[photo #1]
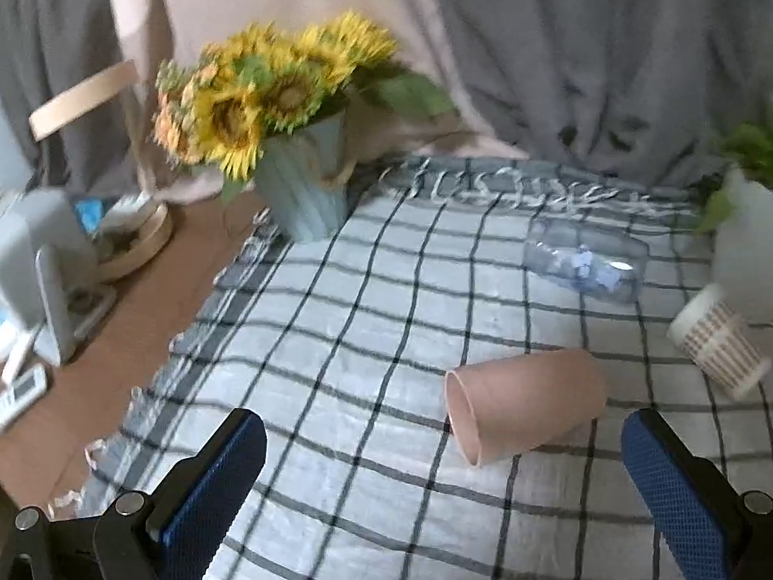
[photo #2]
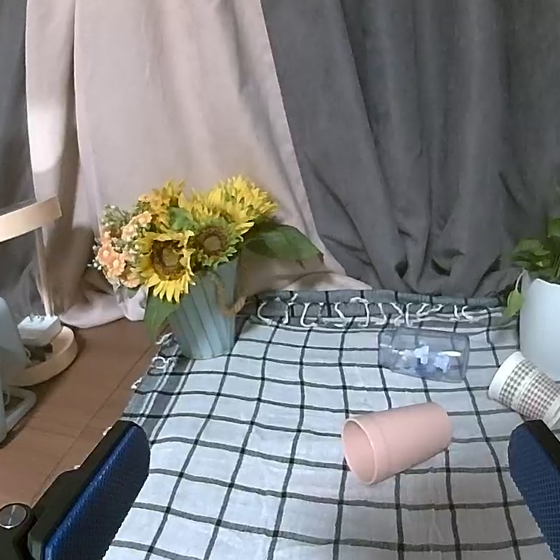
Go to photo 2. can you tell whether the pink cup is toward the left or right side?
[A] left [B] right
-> B
